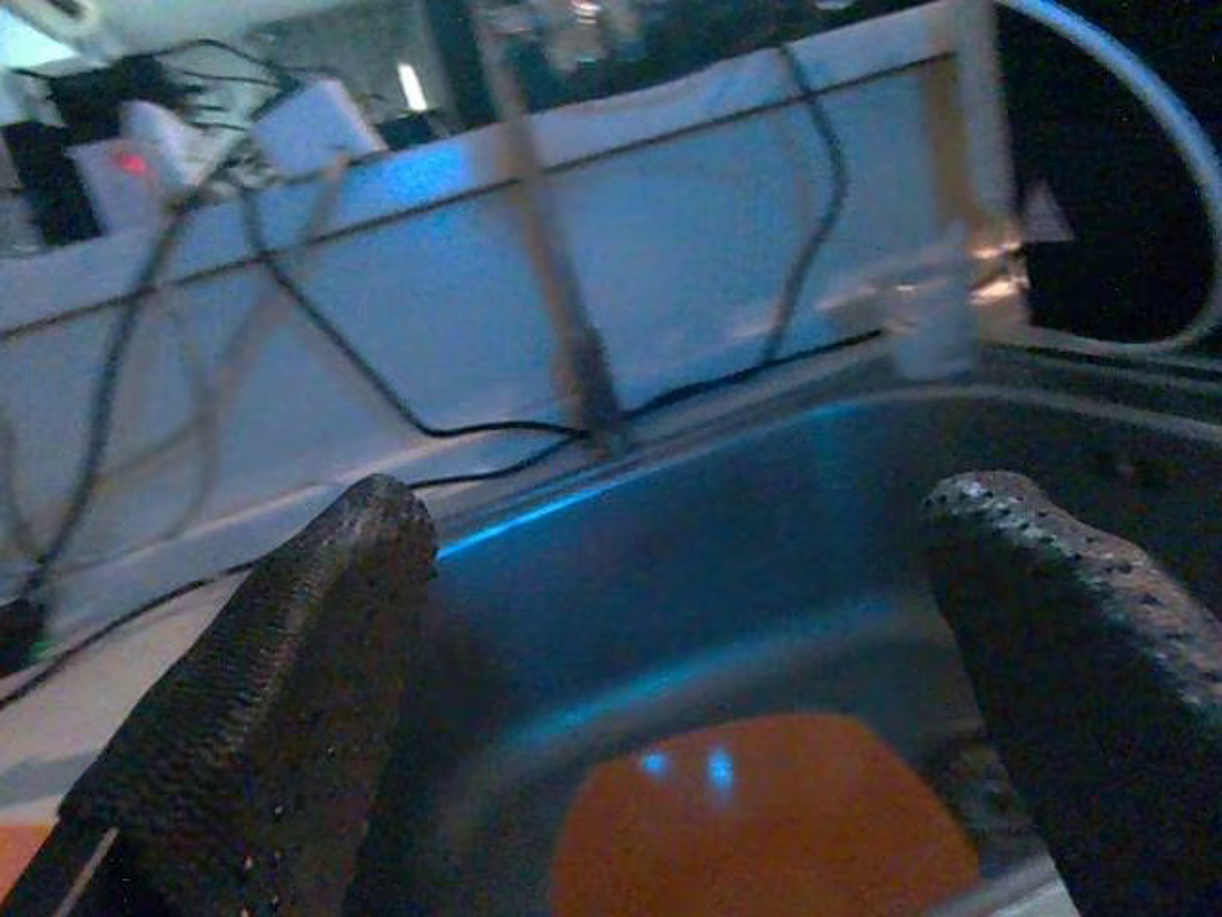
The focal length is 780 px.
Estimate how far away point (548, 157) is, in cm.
53.4
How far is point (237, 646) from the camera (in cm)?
6.6
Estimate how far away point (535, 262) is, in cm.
55.8
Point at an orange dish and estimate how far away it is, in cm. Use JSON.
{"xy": [764, 822], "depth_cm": 39.9}
